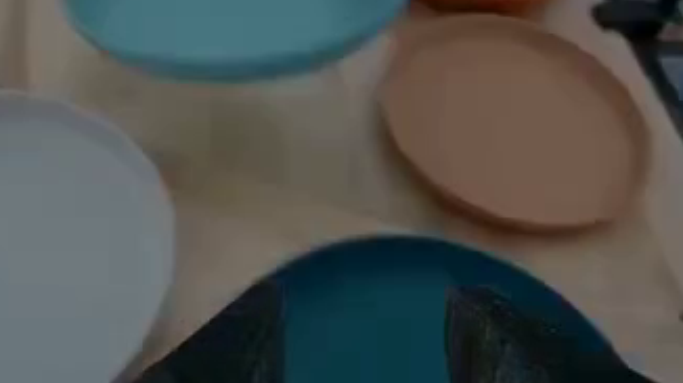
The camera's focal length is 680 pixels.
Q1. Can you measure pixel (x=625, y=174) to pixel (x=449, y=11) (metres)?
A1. 0.185 metres

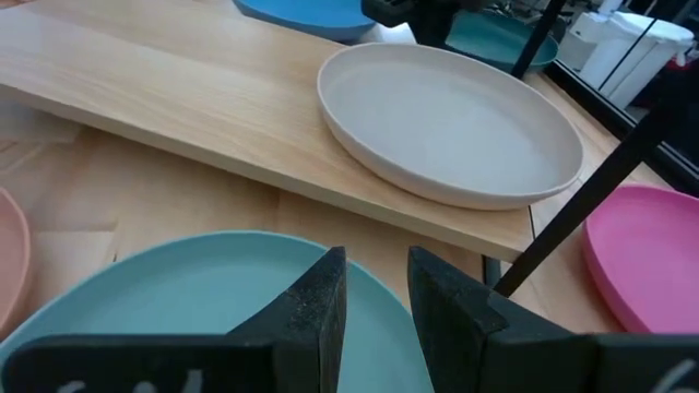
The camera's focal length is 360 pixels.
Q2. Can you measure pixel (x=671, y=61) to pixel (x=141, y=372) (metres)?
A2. 2.941 metres

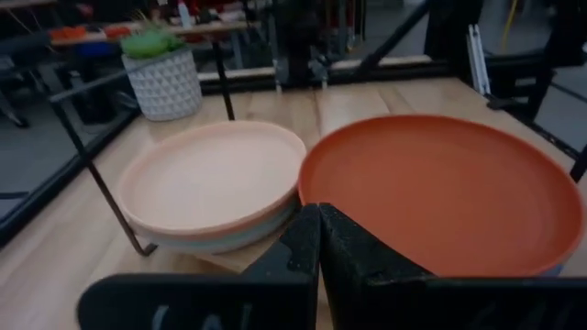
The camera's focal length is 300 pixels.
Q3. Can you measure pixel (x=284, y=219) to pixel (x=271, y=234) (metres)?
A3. 0.018 metres

